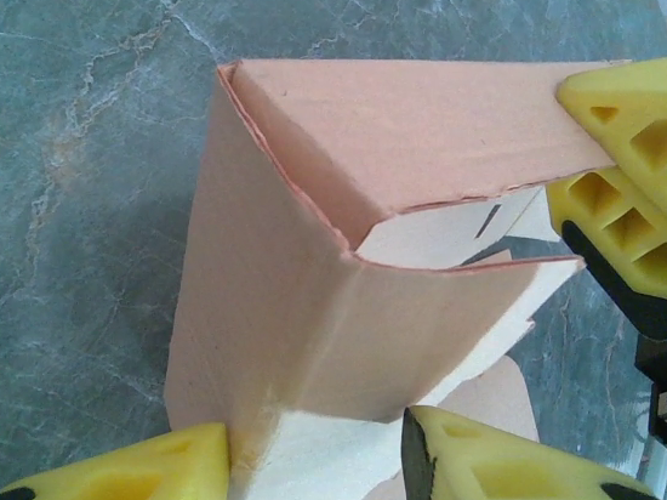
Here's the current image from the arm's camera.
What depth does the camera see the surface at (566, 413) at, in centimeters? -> 28.5 cm.
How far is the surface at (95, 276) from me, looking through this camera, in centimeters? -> 12.9 cm.
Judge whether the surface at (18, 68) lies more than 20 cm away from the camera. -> Nope.
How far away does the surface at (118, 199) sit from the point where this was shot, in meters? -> 0.135 m.
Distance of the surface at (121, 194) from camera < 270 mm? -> Yep.
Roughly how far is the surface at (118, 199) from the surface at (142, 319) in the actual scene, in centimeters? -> 3.6 cm.
